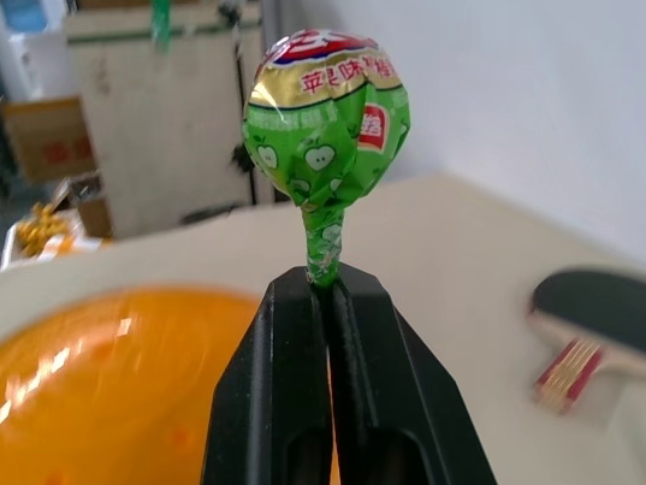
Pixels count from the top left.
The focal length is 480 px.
How far away from the viewer does the spot at 458,413 sit? A rough figure will do. -> About 6 cm.
depth from camera for the spot at 242,53
A rough figure will do. -> About 89 cm.
Is the spot at 202,67 nearer than 40 cm to the camera or not? -> No.
depth from camera for the spot at 188,69
A rough figure will do. -> About 88 cm.
Taking 6 cm as the threshold, is the spot at 272,152 beyond it from the camera? -> Yes.
Depth estimate for the spot at 78,65, please. A rough figure will do. -> About 83 cm.
how far is the spot at 202,67 from the spot at 458,413 in real life
A rough figure will do. -> About 92 cm.
